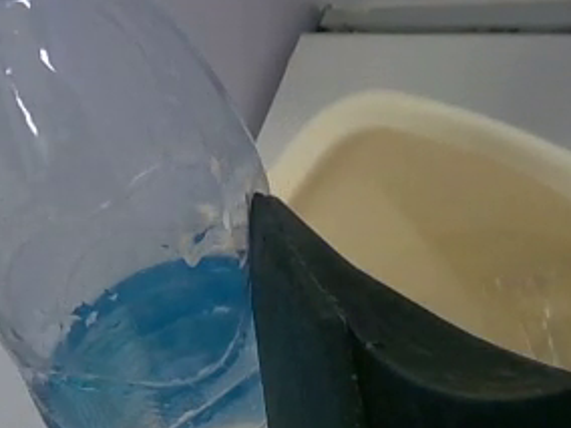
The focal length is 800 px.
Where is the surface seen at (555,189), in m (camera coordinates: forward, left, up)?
(0.317, -0.099, 0.010)

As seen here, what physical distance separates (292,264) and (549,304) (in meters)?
0.393

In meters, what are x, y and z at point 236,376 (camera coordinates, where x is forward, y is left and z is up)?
(0.152, 0.010, -0.030)

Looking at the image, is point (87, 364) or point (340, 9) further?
point (340, 9)

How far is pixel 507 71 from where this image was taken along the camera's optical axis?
26.81 inches

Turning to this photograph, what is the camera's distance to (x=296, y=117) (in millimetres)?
817

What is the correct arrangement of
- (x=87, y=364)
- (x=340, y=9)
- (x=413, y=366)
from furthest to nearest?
(x=340, y=9) > (x=87, y=364) > (x=413, y=366)

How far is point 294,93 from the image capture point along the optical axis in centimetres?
83.4

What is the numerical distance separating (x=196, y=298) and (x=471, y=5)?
2.120 feet

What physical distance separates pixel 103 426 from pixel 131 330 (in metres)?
0.020

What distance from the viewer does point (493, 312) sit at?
51.4 cm

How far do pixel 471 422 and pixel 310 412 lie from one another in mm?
51

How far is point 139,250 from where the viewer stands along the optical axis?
14.4 centimetres

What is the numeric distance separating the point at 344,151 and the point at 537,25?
1.195 feet

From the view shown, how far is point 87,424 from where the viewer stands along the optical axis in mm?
149

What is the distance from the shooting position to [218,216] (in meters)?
0.153

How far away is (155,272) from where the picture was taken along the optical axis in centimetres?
14.5

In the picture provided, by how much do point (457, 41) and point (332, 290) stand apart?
0.663 meters

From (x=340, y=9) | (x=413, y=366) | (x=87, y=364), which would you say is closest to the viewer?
(x=413, y=366)

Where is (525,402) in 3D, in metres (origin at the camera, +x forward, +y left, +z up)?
(0.046, -0.012, -0.010)

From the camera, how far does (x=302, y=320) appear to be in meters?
0.105

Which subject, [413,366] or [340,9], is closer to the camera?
[413,366]

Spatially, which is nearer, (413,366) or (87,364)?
(413,366)
